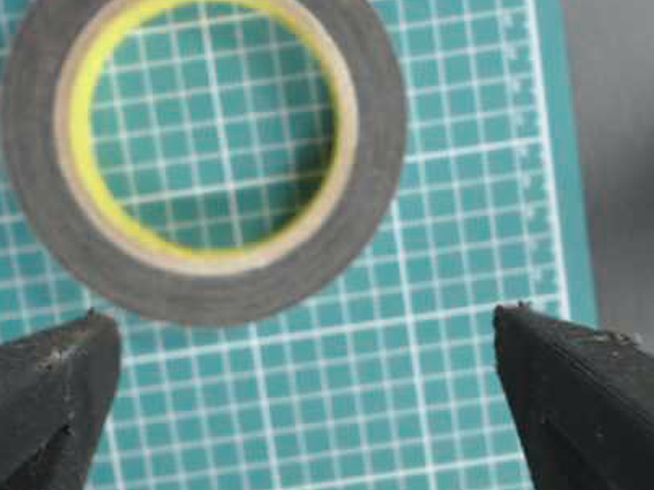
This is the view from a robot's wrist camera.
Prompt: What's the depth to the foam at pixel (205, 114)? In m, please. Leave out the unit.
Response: 0.319

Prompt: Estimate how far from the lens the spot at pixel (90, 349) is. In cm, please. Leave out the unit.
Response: 14.9

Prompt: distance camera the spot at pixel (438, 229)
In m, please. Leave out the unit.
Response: 0.323

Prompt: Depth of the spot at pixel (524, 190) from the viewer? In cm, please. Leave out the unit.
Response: 32.2

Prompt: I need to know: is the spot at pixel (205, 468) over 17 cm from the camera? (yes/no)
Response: Yes

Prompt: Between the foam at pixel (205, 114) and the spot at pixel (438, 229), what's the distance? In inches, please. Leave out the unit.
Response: 3.2

